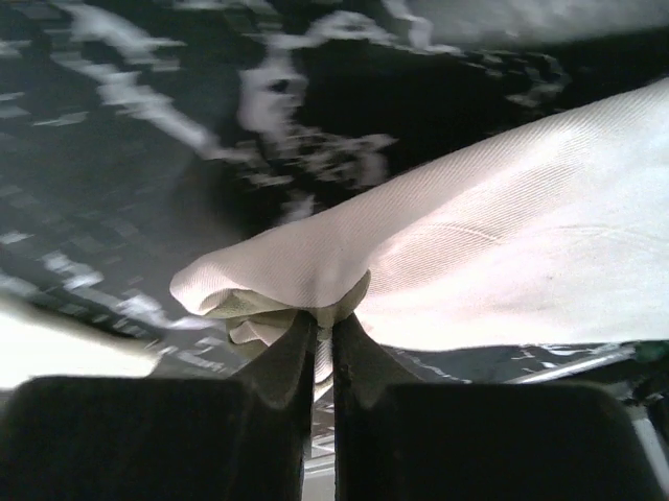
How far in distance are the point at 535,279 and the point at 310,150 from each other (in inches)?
3.94

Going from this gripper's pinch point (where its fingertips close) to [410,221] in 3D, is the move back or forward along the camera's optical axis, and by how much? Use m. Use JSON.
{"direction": "back", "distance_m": 0.032}

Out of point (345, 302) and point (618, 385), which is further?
point (618, 385)

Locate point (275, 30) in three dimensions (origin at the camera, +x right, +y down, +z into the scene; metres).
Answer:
(-0.014, -0.053, 0.096)

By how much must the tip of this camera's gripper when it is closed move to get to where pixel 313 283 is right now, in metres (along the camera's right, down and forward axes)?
(-0.004, -0.011, -0.029)

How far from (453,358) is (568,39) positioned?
172mm

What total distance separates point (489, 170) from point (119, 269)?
0.16 metres

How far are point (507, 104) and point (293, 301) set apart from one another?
0.08 metres

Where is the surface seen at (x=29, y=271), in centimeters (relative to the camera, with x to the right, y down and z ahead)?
(-14.0, 0.8, 18.6)

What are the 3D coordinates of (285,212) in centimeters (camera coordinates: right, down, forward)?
(-1.7, -1.5, 14.5)

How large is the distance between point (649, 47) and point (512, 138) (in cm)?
3.4

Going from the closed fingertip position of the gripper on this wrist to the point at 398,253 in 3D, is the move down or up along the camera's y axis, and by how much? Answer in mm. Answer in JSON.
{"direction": "up", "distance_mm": 20}

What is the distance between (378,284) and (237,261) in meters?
0.05

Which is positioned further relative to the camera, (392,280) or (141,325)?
(141,325)

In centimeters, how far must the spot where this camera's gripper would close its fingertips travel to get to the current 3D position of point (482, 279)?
5.9

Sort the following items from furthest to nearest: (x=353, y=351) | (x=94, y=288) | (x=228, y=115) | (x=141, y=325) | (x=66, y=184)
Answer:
(x=141, y=325) → (x=94, y=288) → (x=66, y=184) → (x=228, y=115) → (x=353, y=351)

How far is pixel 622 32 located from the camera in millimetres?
92

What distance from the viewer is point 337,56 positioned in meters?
0.10

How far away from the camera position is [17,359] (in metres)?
0.24

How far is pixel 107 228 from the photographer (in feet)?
0.52

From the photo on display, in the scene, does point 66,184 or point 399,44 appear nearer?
point 399,44

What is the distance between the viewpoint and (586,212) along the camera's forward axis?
13.0 cm

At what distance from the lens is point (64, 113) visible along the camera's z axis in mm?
118

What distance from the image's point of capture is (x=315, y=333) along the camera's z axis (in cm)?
11.2

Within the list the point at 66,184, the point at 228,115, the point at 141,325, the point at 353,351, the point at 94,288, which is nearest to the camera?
the point at 353,351

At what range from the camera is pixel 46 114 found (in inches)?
4.68

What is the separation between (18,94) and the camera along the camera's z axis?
114mm
